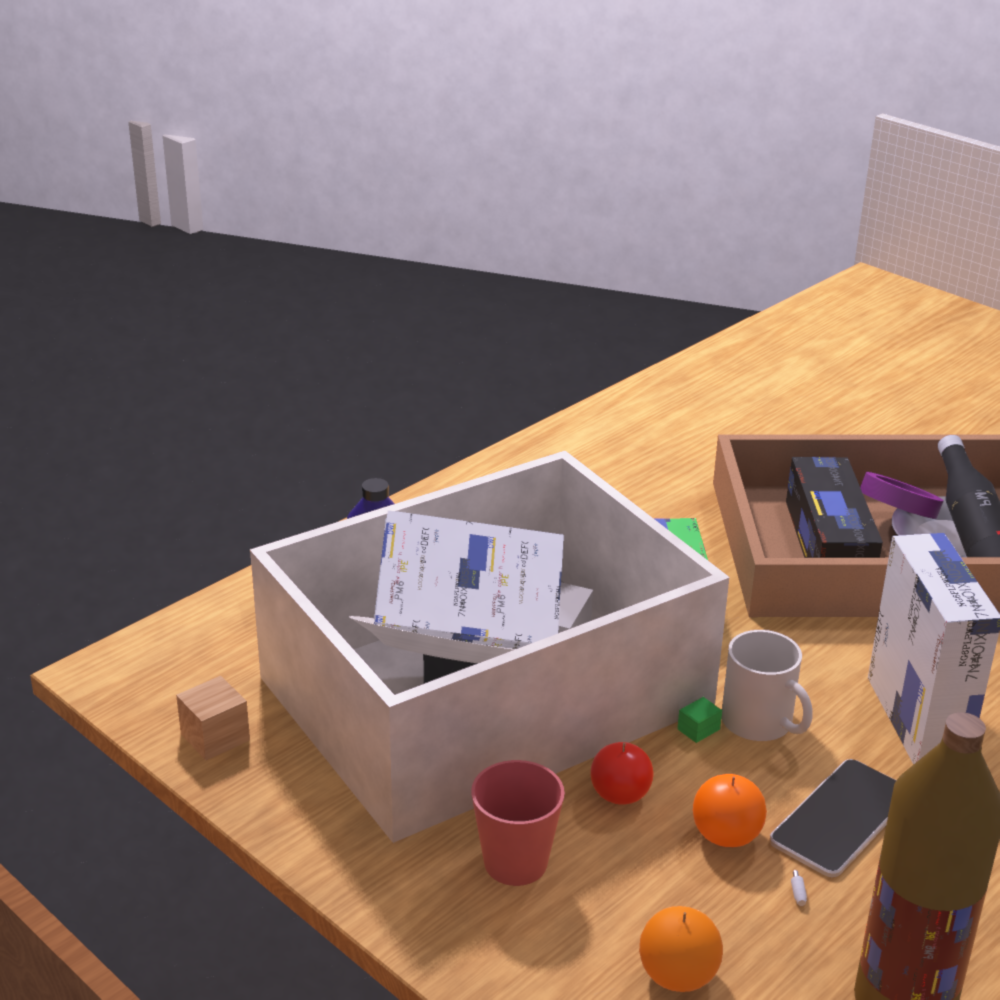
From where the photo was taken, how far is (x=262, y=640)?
1.722m

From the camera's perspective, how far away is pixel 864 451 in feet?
6.863

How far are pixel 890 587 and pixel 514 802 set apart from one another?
474mm

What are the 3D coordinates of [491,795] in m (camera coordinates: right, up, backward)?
(-0.008, -0.281, -1.520)

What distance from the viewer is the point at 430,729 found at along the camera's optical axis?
1.505 metres

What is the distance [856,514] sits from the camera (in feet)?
6.348

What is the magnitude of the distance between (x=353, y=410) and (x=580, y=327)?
0.704 meters

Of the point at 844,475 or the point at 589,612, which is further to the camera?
the point at 844,475

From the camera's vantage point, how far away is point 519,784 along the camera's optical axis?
1.526m

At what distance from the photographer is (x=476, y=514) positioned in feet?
5.941

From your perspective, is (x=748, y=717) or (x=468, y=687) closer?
(x=468, y=687)

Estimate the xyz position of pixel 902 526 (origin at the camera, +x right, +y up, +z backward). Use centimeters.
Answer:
(50.8, -3.3, -201.4)

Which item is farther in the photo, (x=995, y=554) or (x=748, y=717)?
(x=995, y=554)

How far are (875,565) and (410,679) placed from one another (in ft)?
1.807

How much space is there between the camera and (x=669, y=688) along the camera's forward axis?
1677mm

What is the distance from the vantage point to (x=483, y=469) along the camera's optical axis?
84.57 inches

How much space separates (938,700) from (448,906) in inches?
20.98
